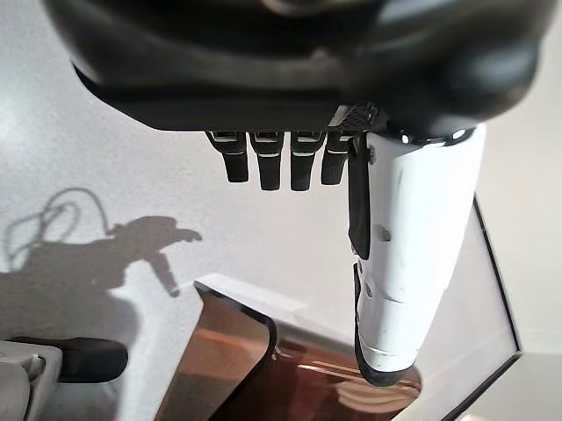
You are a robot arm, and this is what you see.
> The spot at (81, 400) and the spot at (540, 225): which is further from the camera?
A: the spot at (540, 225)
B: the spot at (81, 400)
A
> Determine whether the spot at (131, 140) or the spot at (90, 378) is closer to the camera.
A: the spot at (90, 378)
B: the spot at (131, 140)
A
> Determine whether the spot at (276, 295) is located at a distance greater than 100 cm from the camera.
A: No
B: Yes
A
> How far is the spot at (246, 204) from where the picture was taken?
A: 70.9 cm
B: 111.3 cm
A
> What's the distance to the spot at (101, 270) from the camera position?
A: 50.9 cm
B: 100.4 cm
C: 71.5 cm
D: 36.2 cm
A
